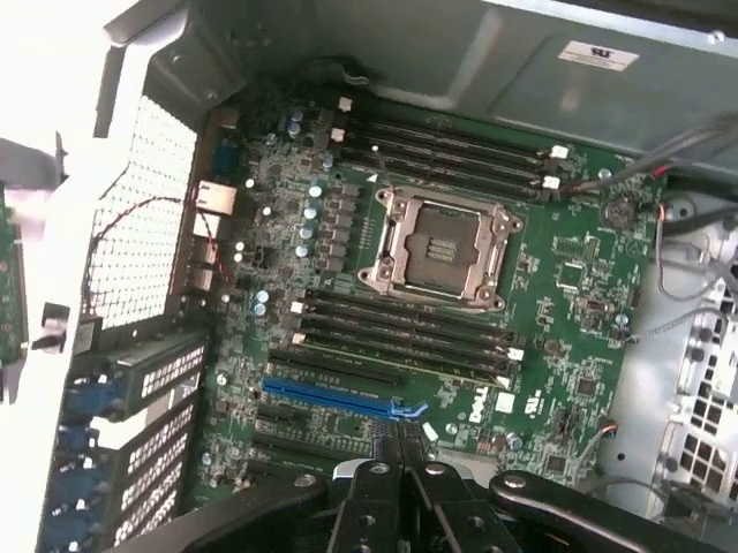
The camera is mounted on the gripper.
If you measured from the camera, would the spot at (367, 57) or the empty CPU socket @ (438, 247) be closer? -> spot at (367, 57)
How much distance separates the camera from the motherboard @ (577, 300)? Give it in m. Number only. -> 0.317
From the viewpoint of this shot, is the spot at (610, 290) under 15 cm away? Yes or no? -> No.
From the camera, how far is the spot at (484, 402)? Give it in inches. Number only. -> 12.7
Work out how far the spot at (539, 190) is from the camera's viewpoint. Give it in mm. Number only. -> 300
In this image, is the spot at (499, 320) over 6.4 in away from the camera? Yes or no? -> Yes.
